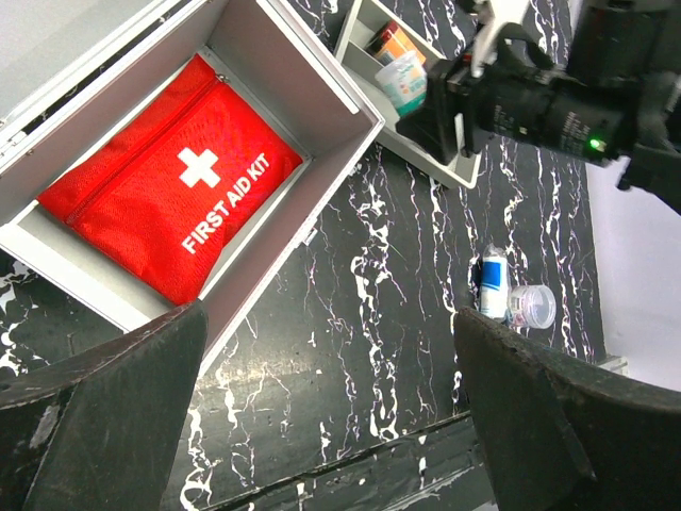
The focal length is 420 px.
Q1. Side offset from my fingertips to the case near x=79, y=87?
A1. Left 143 mm

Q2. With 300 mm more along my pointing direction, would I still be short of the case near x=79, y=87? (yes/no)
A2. No

